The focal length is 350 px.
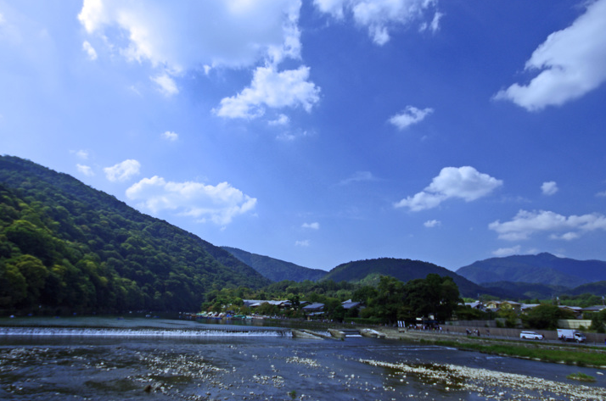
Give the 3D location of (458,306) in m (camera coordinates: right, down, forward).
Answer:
(26.62, 19.00, 65.67)

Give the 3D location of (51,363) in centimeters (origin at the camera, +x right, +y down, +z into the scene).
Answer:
(-1343, 870, 1638)

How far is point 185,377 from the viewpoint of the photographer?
16085mm

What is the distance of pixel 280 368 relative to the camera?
21583 mm

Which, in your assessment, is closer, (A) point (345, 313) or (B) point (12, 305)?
(B) point (12, 305)

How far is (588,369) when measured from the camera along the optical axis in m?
29.5

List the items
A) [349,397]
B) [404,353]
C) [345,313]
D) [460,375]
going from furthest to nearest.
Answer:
1. [345,313]
2. [404,353]
3. [460,375]
4. [349,397]

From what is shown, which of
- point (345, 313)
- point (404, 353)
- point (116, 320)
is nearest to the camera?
point (404, 353)

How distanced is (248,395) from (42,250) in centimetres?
6788

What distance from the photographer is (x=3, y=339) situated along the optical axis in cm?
2266

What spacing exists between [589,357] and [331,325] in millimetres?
37798

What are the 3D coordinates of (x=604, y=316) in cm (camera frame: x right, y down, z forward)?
(4137, 1652, 5515)

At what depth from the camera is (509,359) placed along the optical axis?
113 feet

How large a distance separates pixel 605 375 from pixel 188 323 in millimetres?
56944

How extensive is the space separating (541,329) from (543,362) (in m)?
27.3

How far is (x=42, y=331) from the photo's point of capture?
87.4 ft

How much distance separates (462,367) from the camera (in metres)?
26.9

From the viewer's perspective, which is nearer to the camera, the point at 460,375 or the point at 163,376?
the point at 163,376

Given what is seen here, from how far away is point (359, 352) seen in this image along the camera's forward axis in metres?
34.2

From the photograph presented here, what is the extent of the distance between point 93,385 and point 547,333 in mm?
52952

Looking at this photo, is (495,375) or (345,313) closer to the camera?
(495,375)

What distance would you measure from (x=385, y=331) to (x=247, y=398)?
4481cm

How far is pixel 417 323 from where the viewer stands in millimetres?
63927
